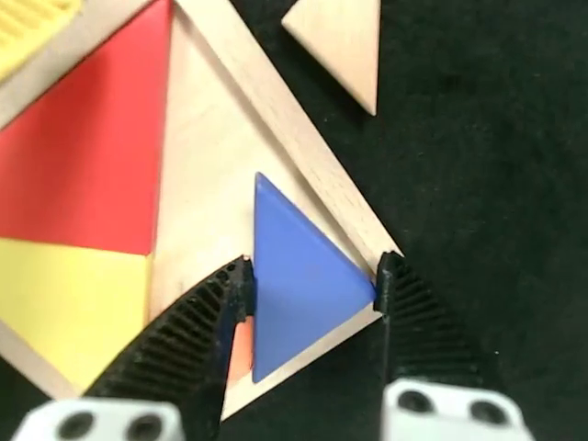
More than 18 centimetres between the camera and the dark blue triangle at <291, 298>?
No.
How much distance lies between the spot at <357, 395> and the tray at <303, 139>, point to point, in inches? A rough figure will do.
4 inches.
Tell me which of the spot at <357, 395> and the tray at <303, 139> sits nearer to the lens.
The tray at <303, 139>.
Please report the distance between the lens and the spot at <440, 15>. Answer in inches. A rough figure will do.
5 inches.
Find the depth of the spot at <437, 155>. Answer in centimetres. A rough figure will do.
13 centimetres.
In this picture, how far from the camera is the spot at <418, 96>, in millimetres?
125 millimetres.
